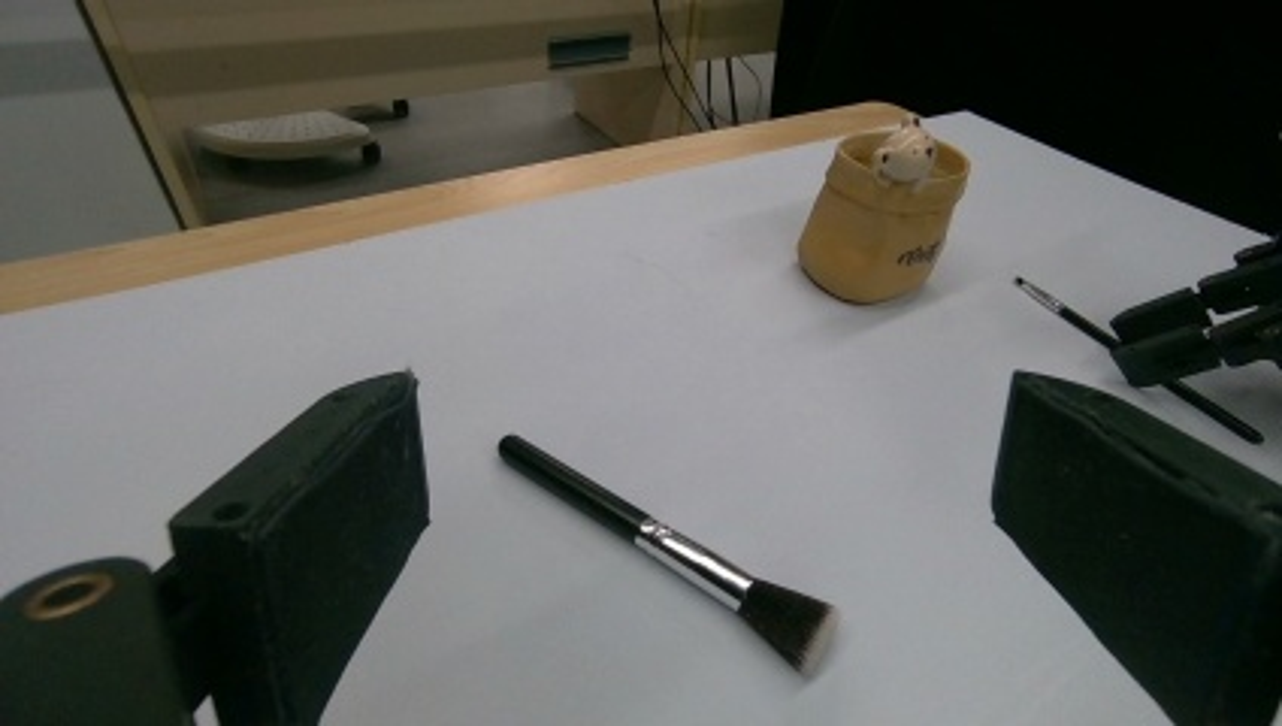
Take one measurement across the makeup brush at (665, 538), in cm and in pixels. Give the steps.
Real span ~ 14.6 cm
Edge pixels: (512, 436), (826, 646)
Span in the image = sqrt((826 - 512)**2 + (646 - 436)**2) = 378 px
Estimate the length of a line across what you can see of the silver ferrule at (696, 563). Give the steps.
Real span ~ 4.5 cm
Edge pixels: (641, 526), (744, 595)
Span in the image = sqrt((744 - 641)**2 + (595 - 526)**2) = 124 px
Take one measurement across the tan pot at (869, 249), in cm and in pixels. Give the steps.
Real span ~ 7.4 cm
Edge pixels: (819, 190), (942, 241)
Span in the image = sqrt((942 - 819)**2 + (241 - 190)**2) = 133 px
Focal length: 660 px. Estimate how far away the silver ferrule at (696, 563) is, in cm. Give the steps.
Depth = focal length * real span / span in the image = 660 * 4.5 / 124 = 24.0 cm
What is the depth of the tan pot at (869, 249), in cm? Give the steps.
Depth = focal length * real span / span in the image = 660 * 7.4 / 133 = 36.7 cm
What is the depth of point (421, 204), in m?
0.48
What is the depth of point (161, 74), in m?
1.15
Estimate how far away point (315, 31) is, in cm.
123.7
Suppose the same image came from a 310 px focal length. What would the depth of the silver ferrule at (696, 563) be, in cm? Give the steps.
Depth = focal length * real span / span in the image = 310 * 4.5 / 124 = 11.2 cm
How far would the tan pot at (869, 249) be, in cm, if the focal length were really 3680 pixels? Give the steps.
Depth = focal length * real span / span in the image = 3680 * 7.4 / 133 = 204.8 cm
